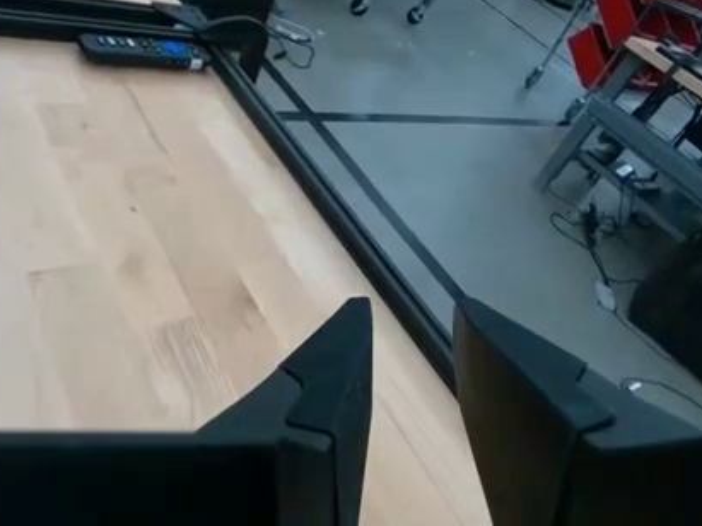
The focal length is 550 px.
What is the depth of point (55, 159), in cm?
44.5
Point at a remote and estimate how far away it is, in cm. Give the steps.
Location: (115, 50)
Edges: (80, 48), (208, 57)
Apparent size = √((208 - 80)² + (57 - 48)²) = 128 px
Physical size ≈ 13.4 cm
Depth = focal length · physical size / apparent size = 550 · 13.4 / 128 = 57.6 cm
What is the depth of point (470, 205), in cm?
243.4
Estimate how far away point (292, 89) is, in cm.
258.1
